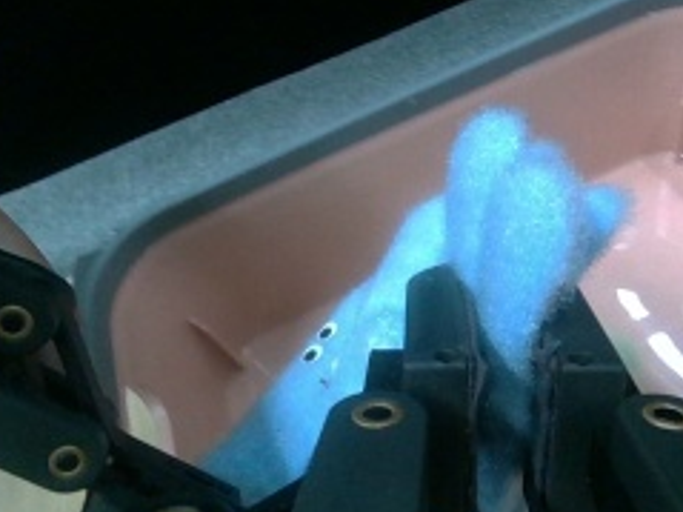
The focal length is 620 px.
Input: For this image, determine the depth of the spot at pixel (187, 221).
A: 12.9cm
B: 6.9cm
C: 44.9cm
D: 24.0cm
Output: D
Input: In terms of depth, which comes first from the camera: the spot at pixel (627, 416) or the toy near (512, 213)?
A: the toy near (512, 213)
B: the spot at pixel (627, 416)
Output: B
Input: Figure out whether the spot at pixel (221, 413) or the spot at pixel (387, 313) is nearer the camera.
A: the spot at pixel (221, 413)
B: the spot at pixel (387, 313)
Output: B
